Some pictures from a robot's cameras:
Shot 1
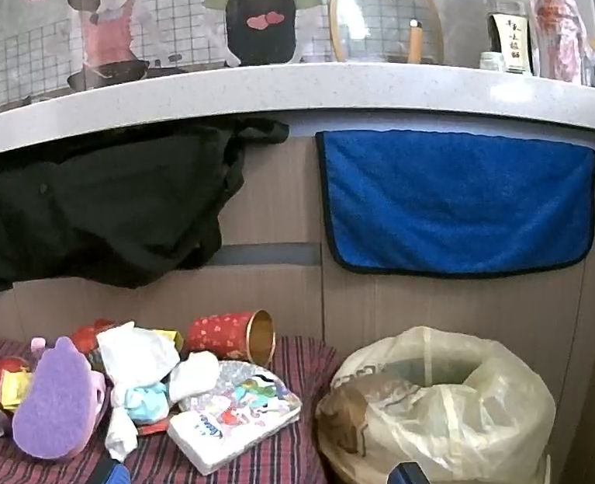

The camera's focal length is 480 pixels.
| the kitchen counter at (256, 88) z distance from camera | 517 mm |
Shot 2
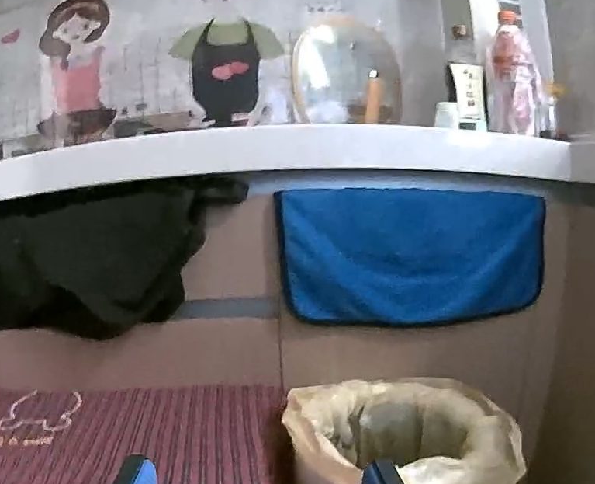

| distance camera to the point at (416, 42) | 1112 mm |
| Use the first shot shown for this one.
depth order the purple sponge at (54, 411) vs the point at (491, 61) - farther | the point at (491, 61) |
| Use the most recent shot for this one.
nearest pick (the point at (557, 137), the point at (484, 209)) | the point at (484, 209) |
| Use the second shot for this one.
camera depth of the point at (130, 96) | 1102 mm |
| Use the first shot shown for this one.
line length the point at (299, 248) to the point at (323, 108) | 172 mm |
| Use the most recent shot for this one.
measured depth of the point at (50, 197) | 564 mm |
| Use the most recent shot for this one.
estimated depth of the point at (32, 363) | 595 mm |
